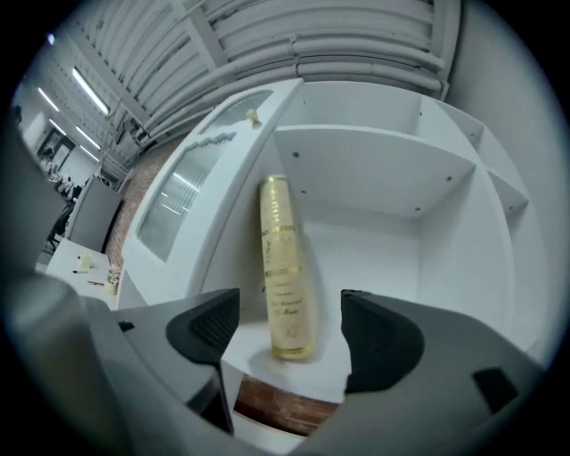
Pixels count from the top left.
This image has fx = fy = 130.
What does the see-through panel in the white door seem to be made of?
Glass or clear plastic
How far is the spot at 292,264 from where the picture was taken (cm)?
14.4 centimetres.
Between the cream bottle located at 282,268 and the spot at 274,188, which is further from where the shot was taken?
The spot at 274,188.
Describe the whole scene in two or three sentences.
A gripper with dark finger pads reaches toward a white cabinet with shelves and an open door, where a tall, pale yellow container stands inside. Behind it is a large room with a corrugated ceiling, pipes and strip lights. A table with a few small items on it is off to the left.
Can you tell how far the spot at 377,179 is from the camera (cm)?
24.3 centimetres.
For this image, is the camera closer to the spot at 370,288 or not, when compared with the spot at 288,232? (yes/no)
No.
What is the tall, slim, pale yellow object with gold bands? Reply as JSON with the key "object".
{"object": "cylindrical bottle or can"}
